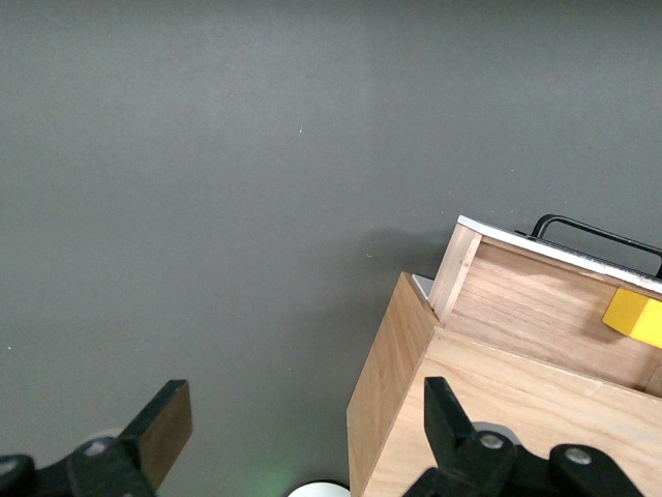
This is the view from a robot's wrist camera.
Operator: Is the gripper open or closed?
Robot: Open
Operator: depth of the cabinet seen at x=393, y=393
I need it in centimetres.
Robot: About 46.2 centimetres.
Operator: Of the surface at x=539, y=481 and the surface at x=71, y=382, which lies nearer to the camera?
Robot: The surface at x=539, y=481.
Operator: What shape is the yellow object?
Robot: Blocky, with flat faces
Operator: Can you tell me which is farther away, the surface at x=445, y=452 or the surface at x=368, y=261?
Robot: The surface at x=368, y=261.
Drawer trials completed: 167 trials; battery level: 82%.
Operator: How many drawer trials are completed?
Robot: 167 drawer trials have been completed.
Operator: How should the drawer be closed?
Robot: Push its front panel gently and straight in, keeping the gripper fingers clear of the gap.
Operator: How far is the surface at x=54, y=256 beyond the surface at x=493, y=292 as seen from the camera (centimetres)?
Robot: About 11.5 centimetres.
